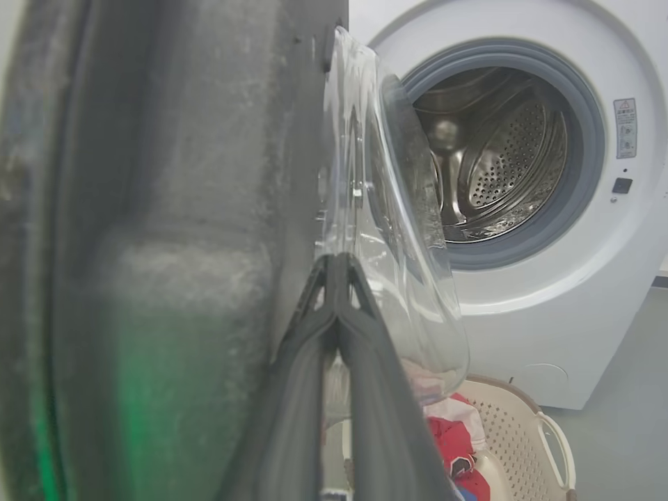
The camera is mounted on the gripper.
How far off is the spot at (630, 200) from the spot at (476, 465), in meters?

I get 0.496 m.

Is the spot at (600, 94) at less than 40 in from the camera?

yep

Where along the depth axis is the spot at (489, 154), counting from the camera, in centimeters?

The depth is 81.0 cm.

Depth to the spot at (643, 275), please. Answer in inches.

It's roughly 19.4 in from the lens.

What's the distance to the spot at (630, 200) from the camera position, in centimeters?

That's 46.2 cm.

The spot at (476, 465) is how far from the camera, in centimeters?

About 56.9 cm from the camera.

